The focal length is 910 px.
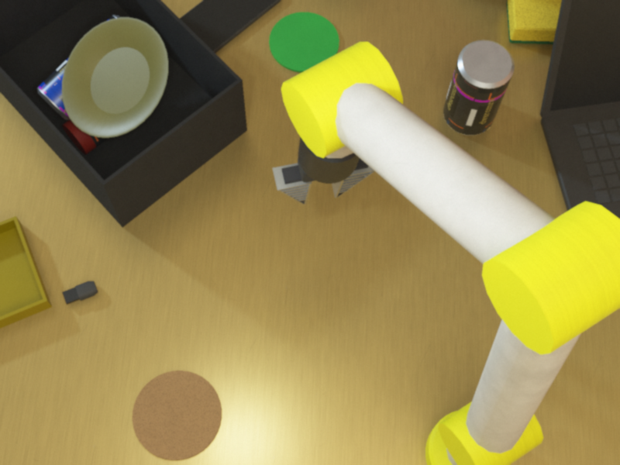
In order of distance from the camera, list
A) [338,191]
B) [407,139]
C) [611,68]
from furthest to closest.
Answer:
[611,68], [338,191], [407,139]

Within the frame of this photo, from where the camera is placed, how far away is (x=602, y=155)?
1.14m

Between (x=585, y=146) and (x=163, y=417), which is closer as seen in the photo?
(x=163, y=417)

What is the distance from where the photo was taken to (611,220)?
0.55 m

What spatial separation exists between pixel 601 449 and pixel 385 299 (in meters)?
0.29

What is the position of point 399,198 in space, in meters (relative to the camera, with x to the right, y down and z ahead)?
(0.111, -0.043, 1.126)

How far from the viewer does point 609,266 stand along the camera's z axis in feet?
1.77

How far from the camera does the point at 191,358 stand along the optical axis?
1.04 m

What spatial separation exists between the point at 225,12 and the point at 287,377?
0.50 meters

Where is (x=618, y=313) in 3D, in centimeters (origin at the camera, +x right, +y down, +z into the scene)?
(36.3, 9.5, 107.4)

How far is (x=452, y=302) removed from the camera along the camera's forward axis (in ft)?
3.53

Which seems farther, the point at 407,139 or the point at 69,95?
the point at 69,95

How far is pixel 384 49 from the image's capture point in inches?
47.59

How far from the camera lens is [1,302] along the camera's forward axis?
106.3 cm

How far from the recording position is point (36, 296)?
1.07m

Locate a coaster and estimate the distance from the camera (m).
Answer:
(303, 41), 1.206 m

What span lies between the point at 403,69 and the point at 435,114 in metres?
0.08

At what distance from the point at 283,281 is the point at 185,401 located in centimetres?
18.0
